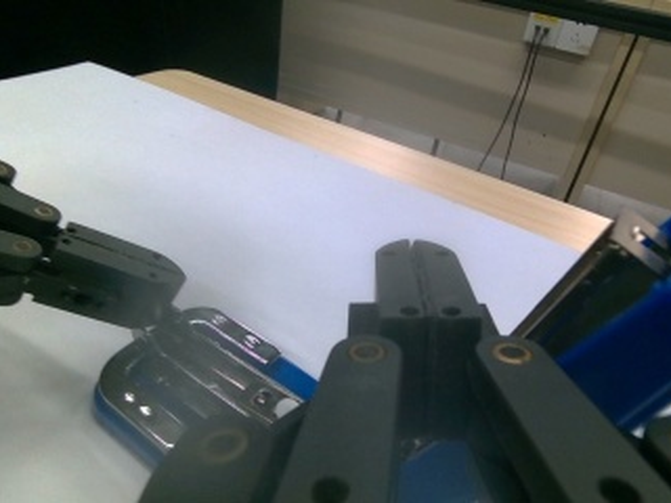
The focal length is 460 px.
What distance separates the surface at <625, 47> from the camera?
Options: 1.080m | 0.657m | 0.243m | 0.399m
1.080m
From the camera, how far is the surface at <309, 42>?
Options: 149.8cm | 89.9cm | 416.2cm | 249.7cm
149.8cm
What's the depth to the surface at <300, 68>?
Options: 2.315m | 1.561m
1.561m
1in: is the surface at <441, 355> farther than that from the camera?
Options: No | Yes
Yes
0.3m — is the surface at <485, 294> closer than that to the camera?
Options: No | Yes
Yes
